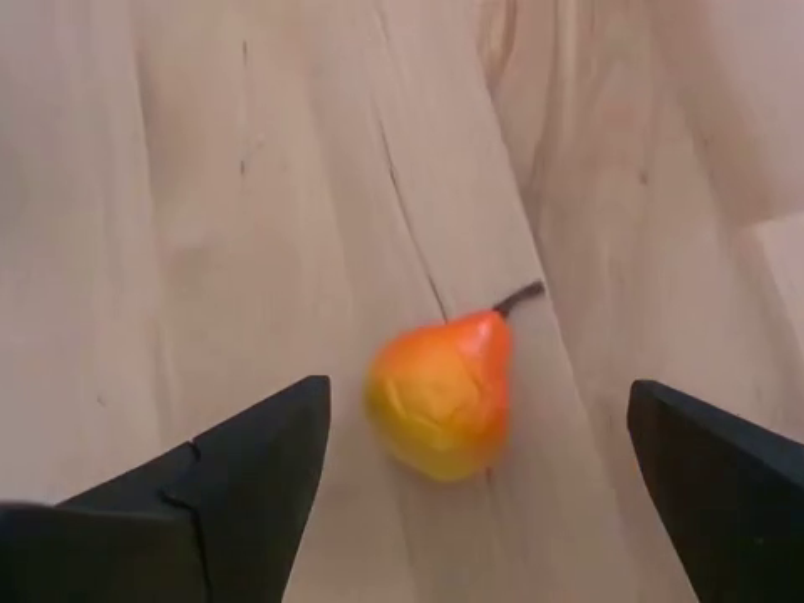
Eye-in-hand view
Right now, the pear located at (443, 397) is 16 millimetres from the gripper tips.
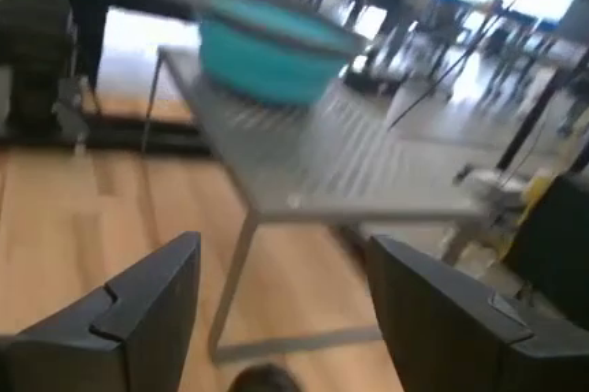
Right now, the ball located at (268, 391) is 228 millimetres from the gripper tips.
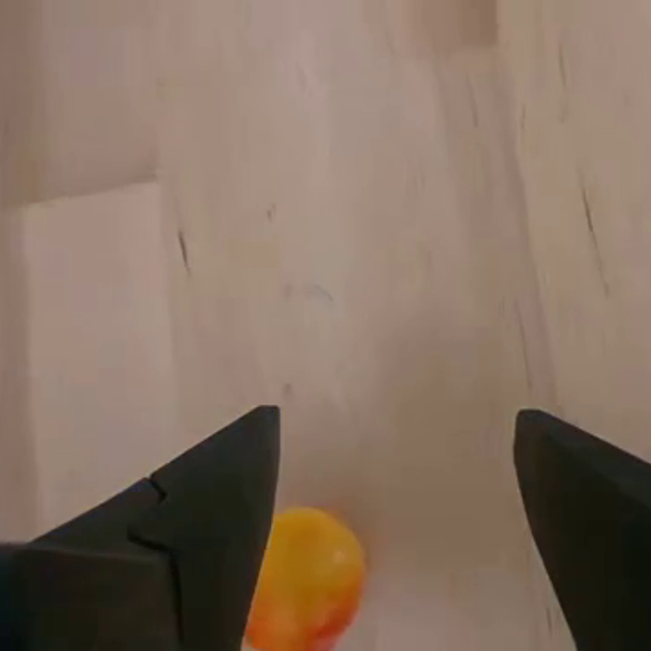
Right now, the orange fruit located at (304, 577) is 38 millimetres from the gripper tips.
